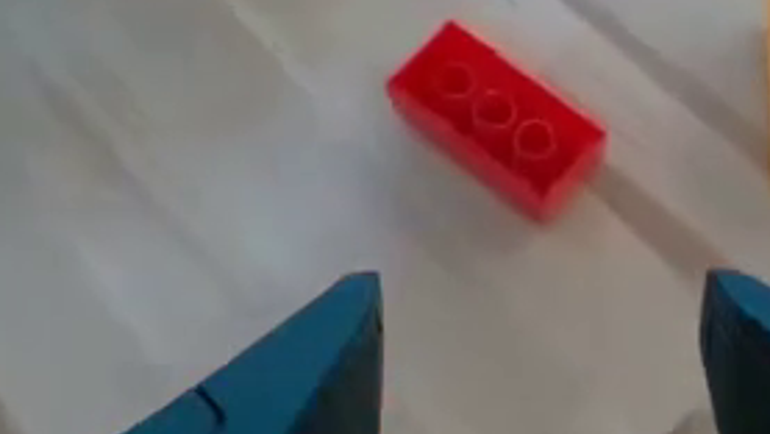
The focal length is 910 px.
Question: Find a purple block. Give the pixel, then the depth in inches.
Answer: I don't see any purple block in this image.

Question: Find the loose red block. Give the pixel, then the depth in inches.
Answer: x=501, y=115, 11.2in

